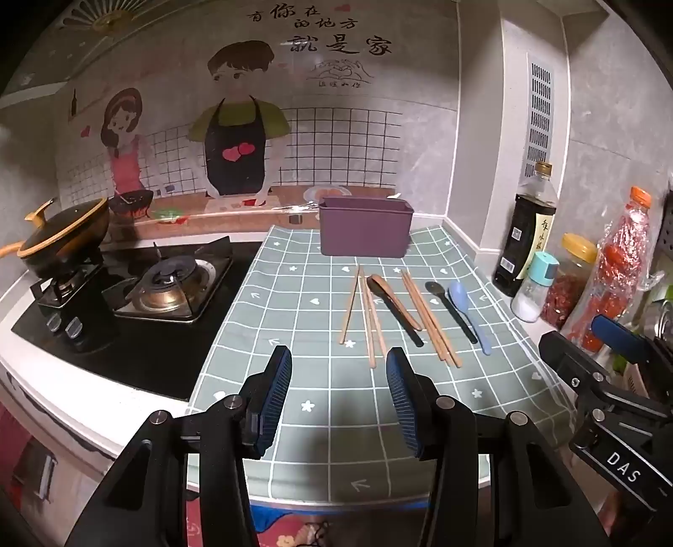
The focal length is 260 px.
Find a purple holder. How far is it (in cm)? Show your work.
Location: (356, 227)
Endpoints: (320, 225), (409, 228)
Size in the image = √((409 - 320)² + (228 - 225)²) = 89 px
Physical size ≈ 18.0 cm
Depth = focal length × physical size / size in the image = 260 × 18.0 / 89 = 52.6 cm
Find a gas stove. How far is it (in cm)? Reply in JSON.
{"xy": [136, 318], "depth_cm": 34.0}
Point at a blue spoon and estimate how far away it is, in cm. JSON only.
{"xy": [457, 291], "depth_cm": 40.8}
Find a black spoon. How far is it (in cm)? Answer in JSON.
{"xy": [433, 287], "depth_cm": 44.7}
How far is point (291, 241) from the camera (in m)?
0.59
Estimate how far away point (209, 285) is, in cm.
41.6
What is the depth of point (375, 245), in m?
0.53
